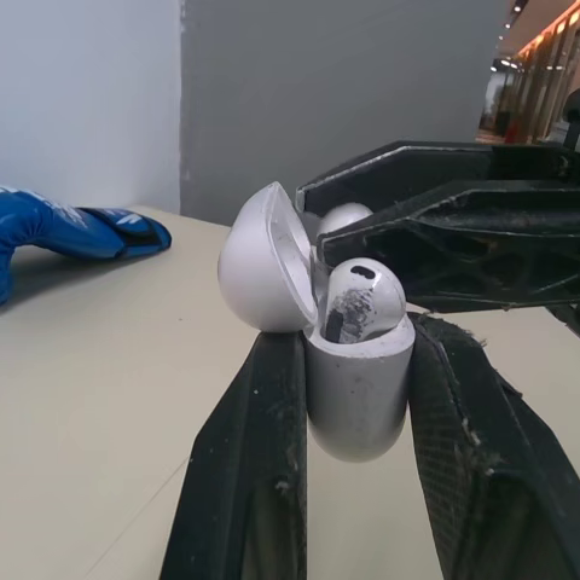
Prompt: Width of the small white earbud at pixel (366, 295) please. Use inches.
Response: 0.5 inches

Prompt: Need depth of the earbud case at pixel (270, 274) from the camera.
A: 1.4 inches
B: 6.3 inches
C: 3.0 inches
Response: C

